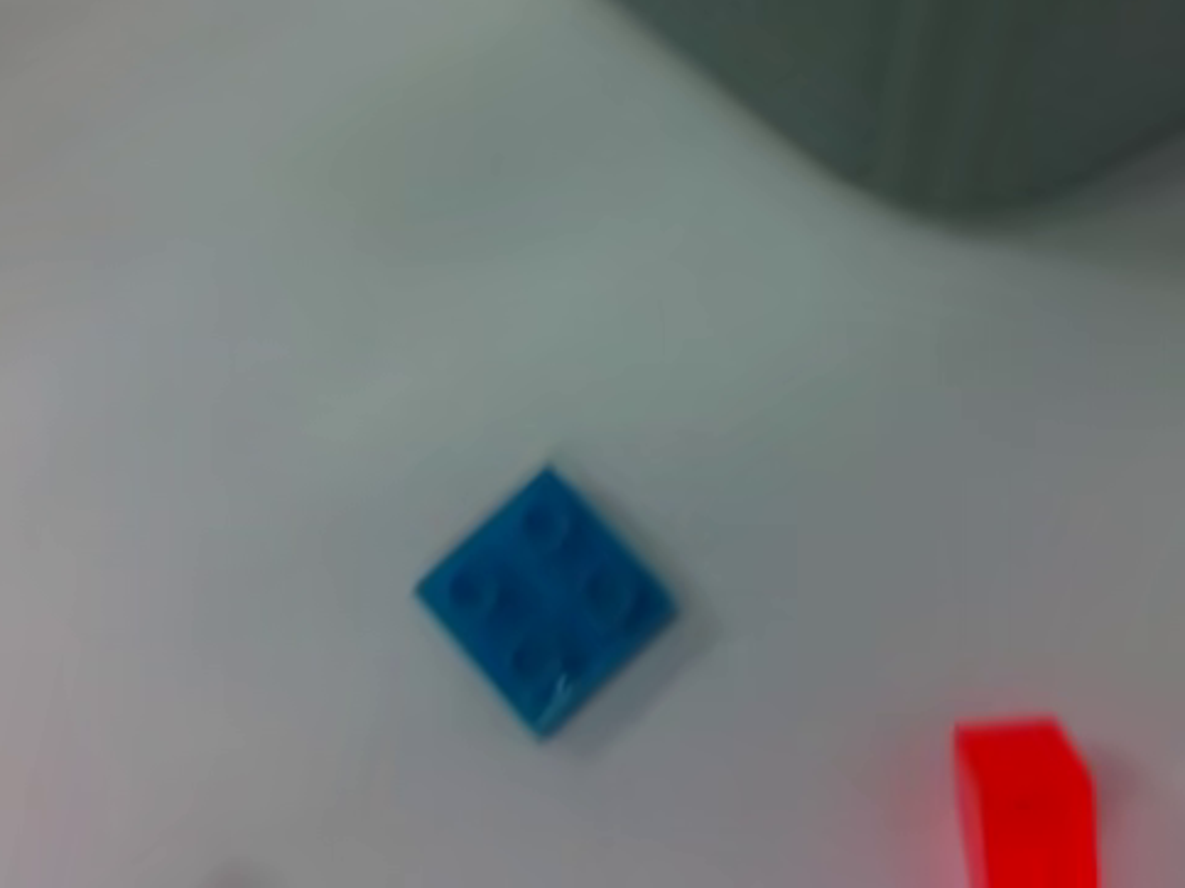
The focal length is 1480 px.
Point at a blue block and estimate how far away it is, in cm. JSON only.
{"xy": [543, 594], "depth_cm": 25.0}
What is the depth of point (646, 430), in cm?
26.8
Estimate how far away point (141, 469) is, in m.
0.275
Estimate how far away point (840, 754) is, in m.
0.240
